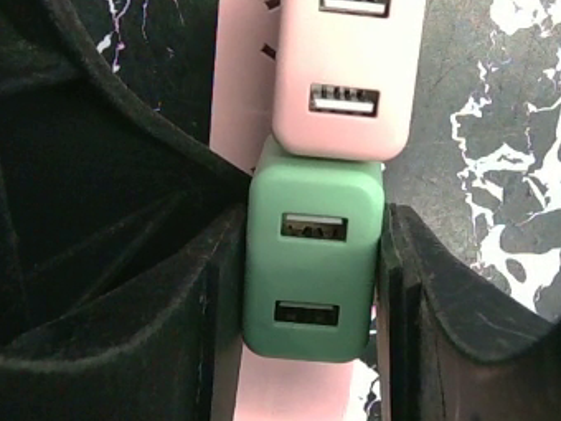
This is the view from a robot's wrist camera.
**What's the camera depth reading for point [350, 291]? (in cm)**
Around 12.6 cm.

**I need to know: is point [513, 319] nearer the camera than point [304, 246] is? Write 1 for yes and 0 for no.**
1

**How far is point [418, 109] from where the picture was taken? (in cm)**
Close to 18.8 cm.

**Could you estimate how far point [51, 205] is from the camera? (in cm)**
About 10.7 cm from the camera.

